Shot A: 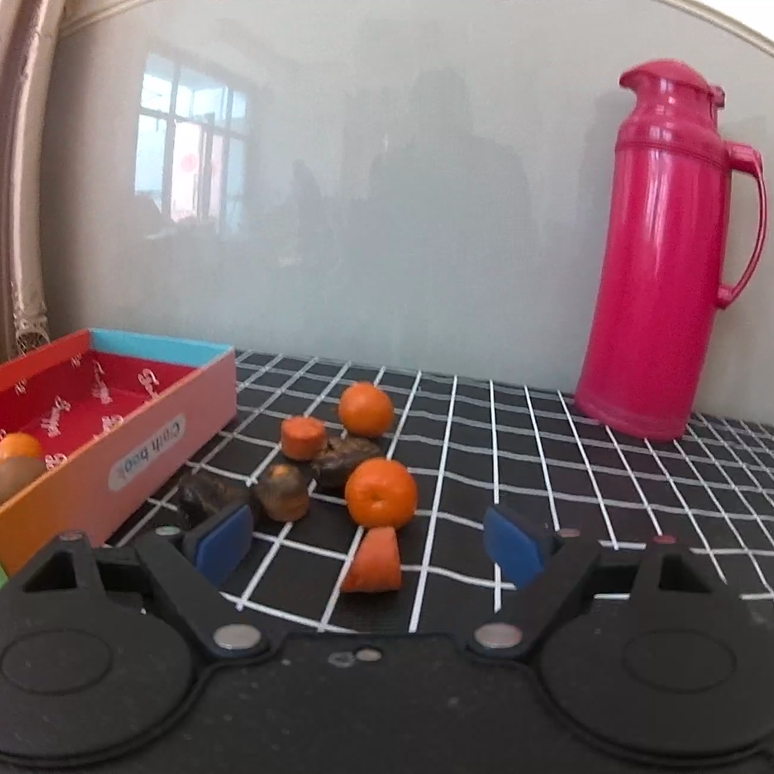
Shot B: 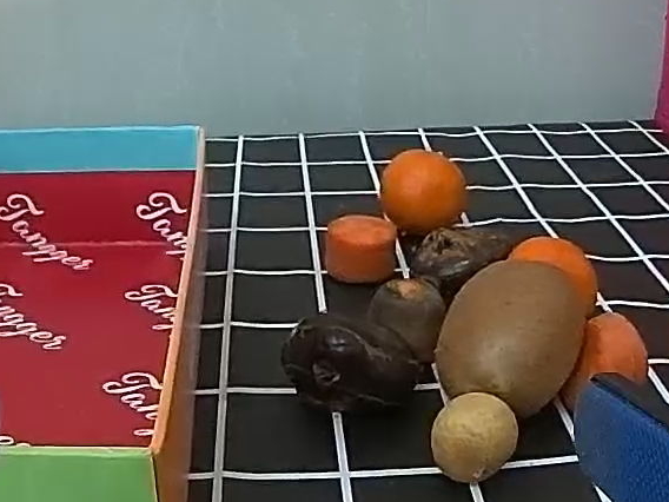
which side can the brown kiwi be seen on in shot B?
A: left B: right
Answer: B: right
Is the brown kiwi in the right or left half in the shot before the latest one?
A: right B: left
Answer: B: left
